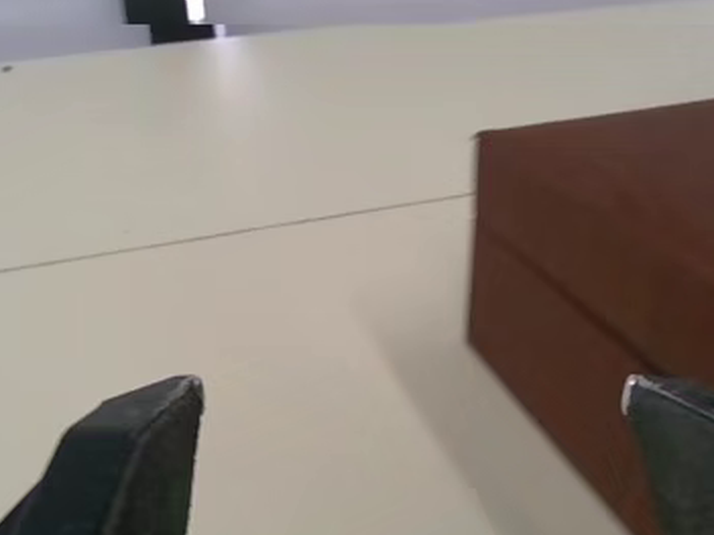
[request] How far is the spot at pixel [678, 192] from where the picture was taken?
[reply] 207 mm
[request] Estimate the distance from the camera to the spot at pixel [538, 304].
[reply] 235 mm
[request] how far apart the spot at pixel [538, 304] and the spot at pixel [678, 192]
[reply] 51 mm
[request] How far from the camera would you say the spot at pixel [94, 448] is?
[reply] 70 mm
[request] Which sits in front relative to the camera, the spot at pixel [666, 385] or the spot at pixel [507, 413]?
[reply] the spot at pixel [666, 385]
[request] Distance between the spot at pixel [568, 265] and the spot at pixel [94, 448] please
[reply] 167 mm
[request] How far is it from the spot at pixel [507, 413] over to the spot at pixel [680, 188]?
[reply] 91 mm
